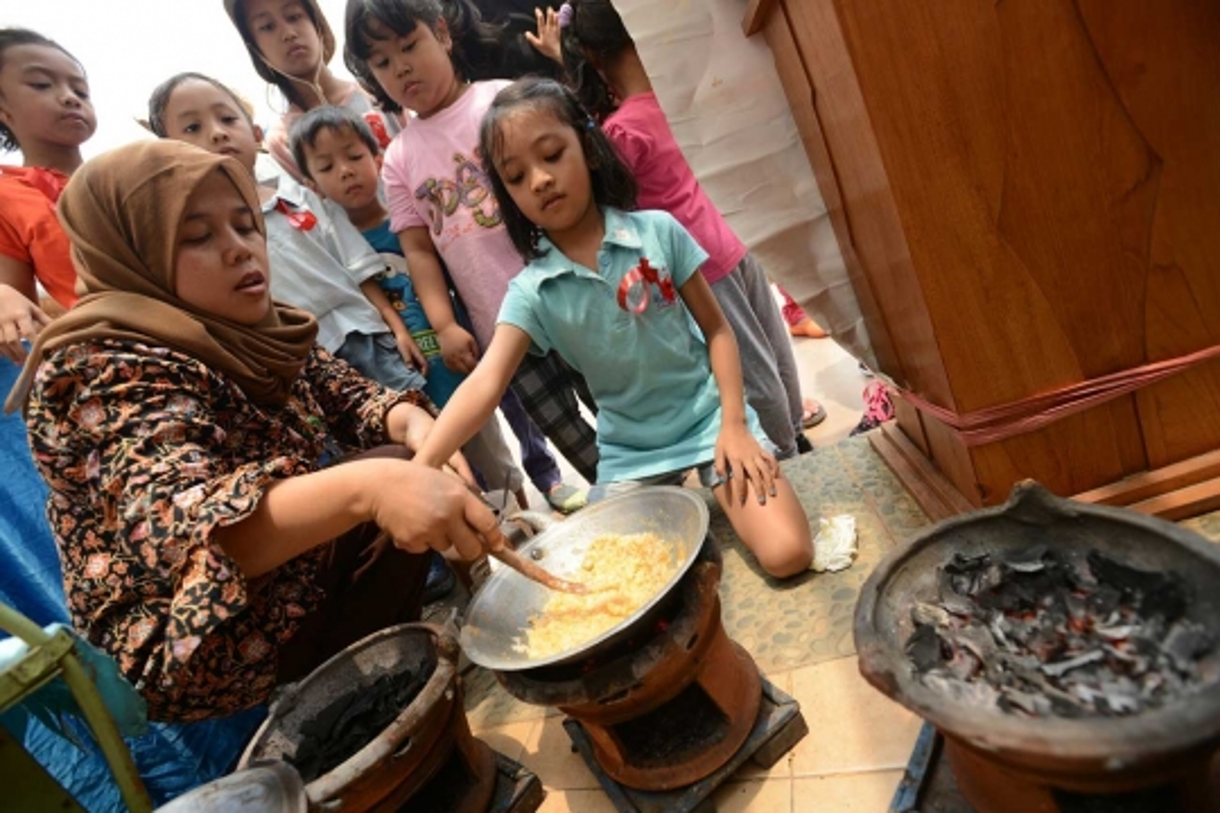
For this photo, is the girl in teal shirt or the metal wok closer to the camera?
Going with the metal wok.
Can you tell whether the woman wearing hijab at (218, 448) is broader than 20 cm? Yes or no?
Yes.
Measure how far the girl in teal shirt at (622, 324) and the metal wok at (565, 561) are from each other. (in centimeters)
Roughly 44.5 cm.
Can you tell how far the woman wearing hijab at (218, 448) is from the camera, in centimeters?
Approximately 102.8 cm.
